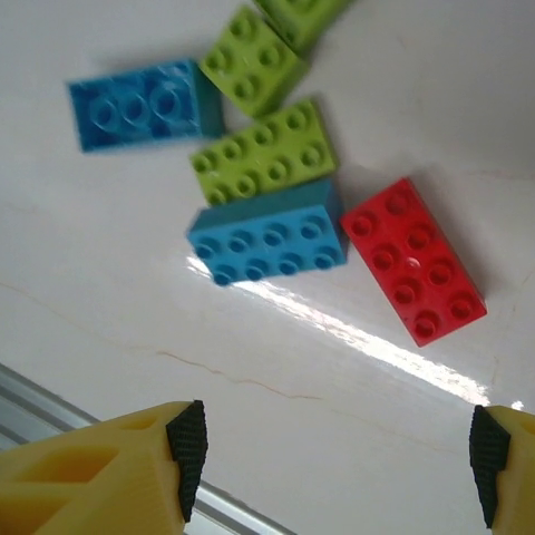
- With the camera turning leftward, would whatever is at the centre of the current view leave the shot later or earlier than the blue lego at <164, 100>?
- Earlier
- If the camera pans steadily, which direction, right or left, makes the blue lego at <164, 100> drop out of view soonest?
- Right
